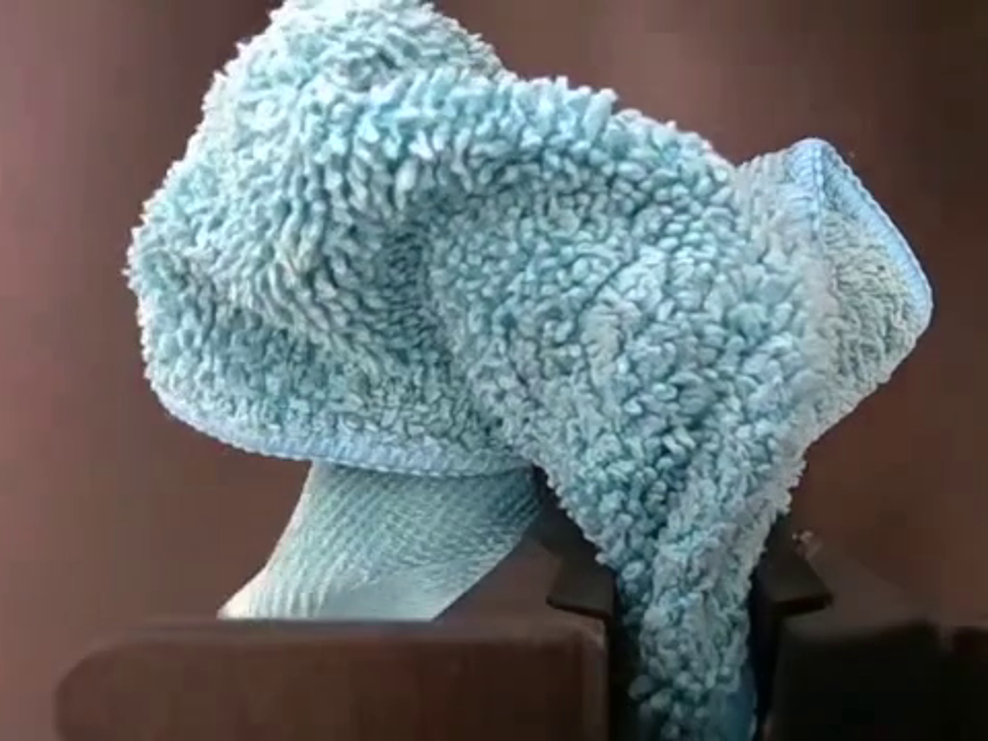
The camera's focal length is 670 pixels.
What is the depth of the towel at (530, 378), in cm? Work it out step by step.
Physical size ≈ 9.2 cm
Endpoints: (134, 241), (799, 472)
Size in pixels = √((799 − 134)² + (472 − 241)²) = 704 px
Distance = focal length × physical size ÷ size in pixels = 670 × 9.2 ÷ 704 = 8.8 cm
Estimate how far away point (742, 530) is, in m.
0.074
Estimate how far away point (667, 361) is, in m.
0.075
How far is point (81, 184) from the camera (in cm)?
19.7
